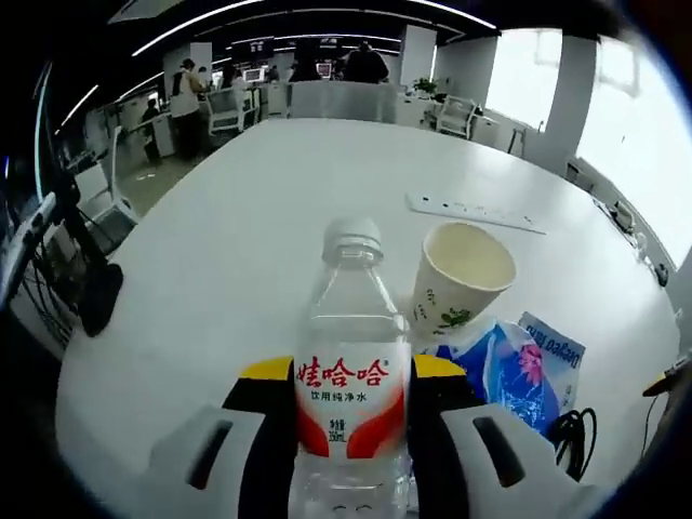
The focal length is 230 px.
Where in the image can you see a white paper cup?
[460, 281]

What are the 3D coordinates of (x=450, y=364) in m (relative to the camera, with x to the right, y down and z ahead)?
(0.042, 0.046, 0.084)

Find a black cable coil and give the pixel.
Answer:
[573, 427]

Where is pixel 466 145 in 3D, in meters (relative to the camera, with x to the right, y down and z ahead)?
(0.409, -0.405, 0.683)

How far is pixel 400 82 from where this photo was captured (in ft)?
12.719

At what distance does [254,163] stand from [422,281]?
0.407 m

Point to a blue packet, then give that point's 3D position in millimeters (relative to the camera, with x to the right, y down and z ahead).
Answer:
(508, 370), at (111, 80, 120)

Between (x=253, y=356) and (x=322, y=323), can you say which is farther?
(x=253, y=356)

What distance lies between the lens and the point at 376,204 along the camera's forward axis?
31.8 centimetres

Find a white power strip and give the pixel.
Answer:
[476,211]

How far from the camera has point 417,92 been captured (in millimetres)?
2508

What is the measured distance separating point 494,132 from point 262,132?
10.394ft

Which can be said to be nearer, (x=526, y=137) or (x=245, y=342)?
(x=245, y=342)

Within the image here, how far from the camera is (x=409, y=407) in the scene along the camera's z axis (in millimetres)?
73

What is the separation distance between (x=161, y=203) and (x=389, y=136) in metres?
0.599

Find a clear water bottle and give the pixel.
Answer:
(351, 357)

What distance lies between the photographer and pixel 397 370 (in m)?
0.073

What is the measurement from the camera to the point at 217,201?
11.95 inches

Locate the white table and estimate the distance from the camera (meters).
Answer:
(249, 227), 0.264 meters

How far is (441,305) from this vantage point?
14.2 centimetres

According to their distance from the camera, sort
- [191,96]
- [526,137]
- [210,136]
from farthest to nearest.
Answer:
[210,136] → [191,96] → [526,137]

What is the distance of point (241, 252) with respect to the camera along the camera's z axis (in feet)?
0.766

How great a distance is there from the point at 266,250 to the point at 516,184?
0.622 metres
